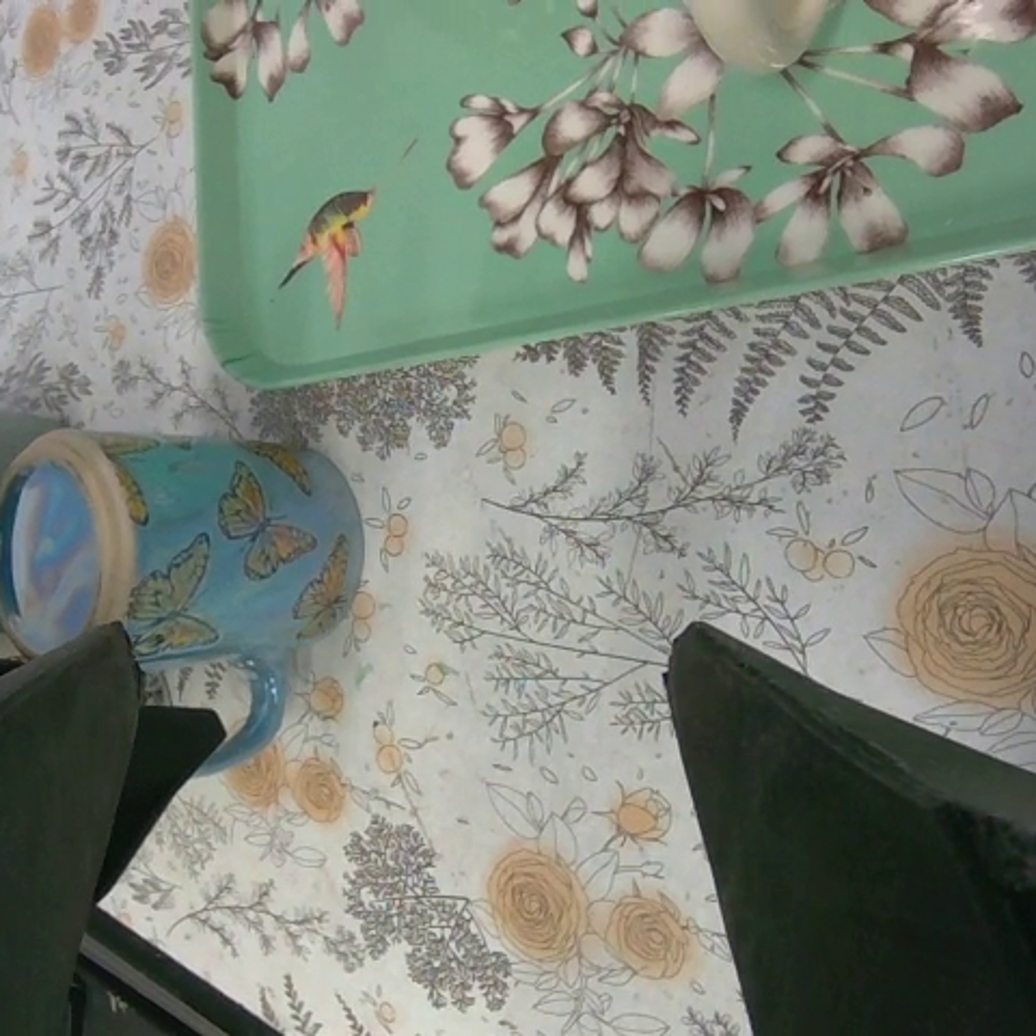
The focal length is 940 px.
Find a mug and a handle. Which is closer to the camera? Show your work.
Mug: at (191, 538), depth ≈ 30.8 cm
Handle: at (253, 734), depth ≈ 38.9 cm
Depths: 30.8 < 38.9
Answer: mug
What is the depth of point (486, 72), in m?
0.328
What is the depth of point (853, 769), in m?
0.088
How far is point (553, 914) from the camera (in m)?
0.322
